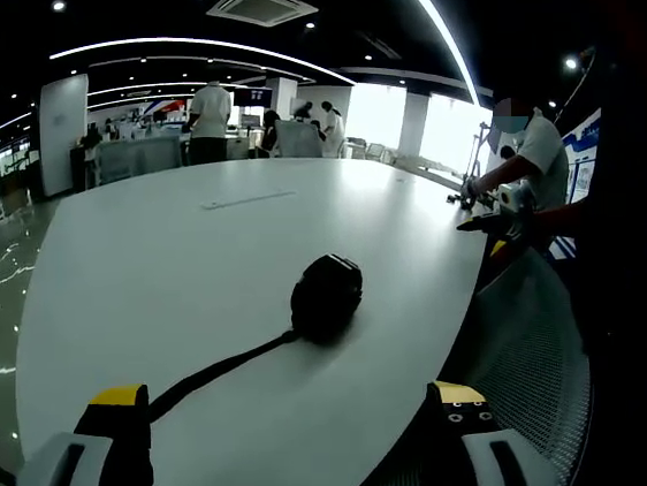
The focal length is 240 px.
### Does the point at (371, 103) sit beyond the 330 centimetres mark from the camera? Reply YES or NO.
YES

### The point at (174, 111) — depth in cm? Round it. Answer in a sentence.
The point at (174, 111) lies at roughly 488 centimetres from the camera.

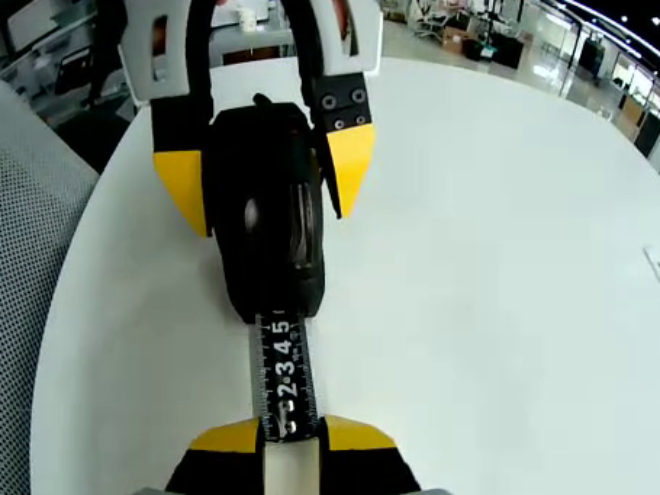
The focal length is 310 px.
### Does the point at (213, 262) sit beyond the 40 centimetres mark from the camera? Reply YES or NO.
NO

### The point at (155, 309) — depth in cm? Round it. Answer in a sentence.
The point at (155, 309) lies at roughly 15 centimetres from the camera.

